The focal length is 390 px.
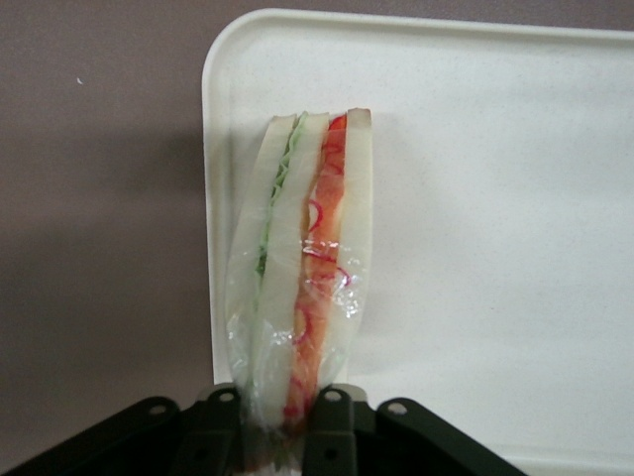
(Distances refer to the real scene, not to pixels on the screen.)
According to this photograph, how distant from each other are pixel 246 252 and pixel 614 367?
0.242m

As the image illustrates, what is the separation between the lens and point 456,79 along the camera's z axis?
0.612 feet

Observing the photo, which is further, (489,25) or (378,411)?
(489,25)

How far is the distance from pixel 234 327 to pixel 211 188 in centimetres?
9.7

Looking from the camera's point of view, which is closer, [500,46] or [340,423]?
[340,423]

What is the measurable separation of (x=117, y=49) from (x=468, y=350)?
255 mm

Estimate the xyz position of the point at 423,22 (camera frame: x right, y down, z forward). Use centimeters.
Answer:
(4.9, -10.4, 17.9)

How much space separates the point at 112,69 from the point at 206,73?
0.048m

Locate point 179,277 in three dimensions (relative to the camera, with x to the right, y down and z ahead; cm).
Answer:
(-8.3, 2.0, 22.8)

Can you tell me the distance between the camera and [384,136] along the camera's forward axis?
0.643 feet

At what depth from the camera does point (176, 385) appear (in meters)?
0.255

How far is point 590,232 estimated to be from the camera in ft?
0.689

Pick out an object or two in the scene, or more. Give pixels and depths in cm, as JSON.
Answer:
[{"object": "wrapped triangular white-bread sandwich", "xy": [302, 273], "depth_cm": 13.8}]

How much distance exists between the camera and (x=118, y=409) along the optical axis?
10.36 inches

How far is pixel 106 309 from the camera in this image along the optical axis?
0.237 metres

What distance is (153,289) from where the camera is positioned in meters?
0.231

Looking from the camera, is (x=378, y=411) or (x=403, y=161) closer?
(x=378, y=411)

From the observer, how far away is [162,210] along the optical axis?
214 millimetres
